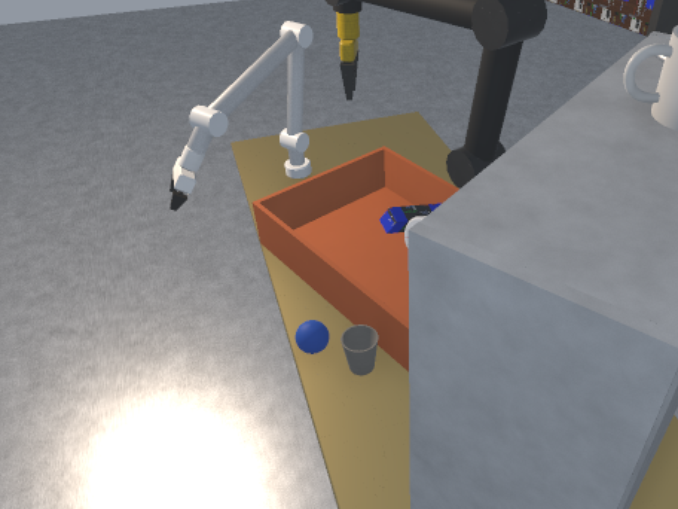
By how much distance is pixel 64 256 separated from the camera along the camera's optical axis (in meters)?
2.64

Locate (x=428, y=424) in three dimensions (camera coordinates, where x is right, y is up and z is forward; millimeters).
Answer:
(86, -163, 566)

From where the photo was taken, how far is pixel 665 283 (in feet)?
1.23

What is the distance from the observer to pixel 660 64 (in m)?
0.65

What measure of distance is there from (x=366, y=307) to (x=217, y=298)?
4.188 ft

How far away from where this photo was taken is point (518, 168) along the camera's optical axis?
0.50 meters

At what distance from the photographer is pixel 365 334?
1.17 metres

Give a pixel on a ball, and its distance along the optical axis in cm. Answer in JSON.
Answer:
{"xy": [312, 337], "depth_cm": 117.7}

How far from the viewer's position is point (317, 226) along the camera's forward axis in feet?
5.09

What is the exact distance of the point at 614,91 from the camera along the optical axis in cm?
60.3

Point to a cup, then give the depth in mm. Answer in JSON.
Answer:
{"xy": [359, 343], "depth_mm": 1180}

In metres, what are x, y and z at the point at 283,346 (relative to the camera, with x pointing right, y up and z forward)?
(-0.189, -0.320, 2.135)

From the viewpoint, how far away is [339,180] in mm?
1561
